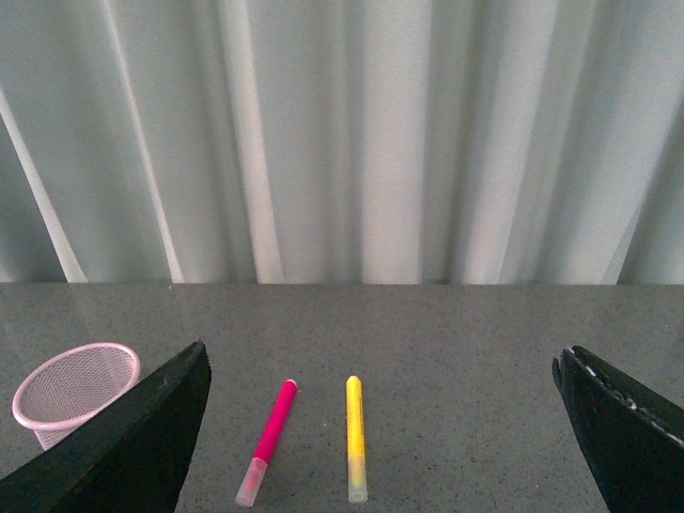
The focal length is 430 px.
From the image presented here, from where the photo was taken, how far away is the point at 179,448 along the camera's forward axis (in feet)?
0.28

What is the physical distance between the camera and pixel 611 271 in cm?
65.6

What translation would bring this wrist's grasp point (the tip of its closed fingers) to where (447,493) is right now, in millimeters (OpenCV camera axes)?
(80, 172, 255)

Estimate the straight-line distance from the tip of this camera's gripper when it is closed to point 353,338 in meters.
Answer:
0.44

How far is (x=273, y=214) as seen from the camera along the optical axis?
0.59 meters

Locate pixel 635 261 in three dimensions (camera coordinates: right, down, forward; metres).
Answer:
(0.463, -0.001, 0.667)

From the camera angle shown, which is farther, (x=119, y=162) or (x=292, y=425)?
(x=119, y=162)

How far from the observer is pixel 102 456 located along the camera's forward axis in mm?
63

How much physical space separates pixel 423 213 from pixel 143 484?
0.55 m

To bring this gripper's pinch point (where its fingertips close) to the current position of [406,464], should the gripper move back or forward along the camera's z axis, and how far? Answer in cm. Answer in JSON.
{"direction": "forward", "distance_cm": 27.9}

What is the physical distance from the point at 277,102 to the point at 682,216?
58.5cm

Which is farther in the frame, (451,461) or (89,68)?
(89,68)

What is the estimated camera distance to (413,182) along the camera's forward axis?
1.857 ft

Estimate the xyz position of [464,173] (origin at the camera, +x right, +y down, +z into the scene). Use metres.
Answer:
(0.172, -0.124, 0.598)

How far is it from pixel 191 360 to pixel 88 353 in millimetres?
357

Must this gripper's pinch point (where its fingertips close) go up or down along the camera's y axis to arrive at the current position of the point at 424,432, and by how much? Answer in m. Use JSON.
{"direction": "down", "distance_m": 0.142}

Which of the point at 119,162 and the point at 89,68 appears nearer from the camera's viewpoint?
the point at 89,68

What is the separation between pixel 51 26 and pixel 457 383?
630 mm

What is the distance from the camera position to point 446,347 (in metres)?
0.52

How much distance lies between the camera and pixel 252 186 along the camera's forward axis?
58.1cm

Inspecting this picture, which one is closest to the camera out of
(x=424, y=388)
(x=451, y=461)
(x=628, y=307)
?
(x=451, y=461)

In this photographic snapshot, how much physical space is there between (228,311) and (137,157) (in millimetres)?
261

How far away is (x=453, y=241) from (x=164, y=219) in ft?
1.40

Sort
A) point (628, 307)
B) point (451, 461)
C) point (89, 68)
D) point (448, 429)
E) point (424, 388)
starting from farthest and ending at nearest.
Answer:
1. point (628, 307)
2. point (89, 68)
3. point (424, 388)
4. point (448, 429)
5. point (451, 461)

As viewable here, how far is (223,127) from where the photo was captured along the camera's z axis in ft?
1.91

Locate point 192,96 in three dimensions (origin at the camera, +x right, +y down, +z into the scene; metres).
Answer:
(-0.192, -0.212, 0.544)

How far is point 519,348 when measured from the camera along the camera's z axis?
51.5 cm
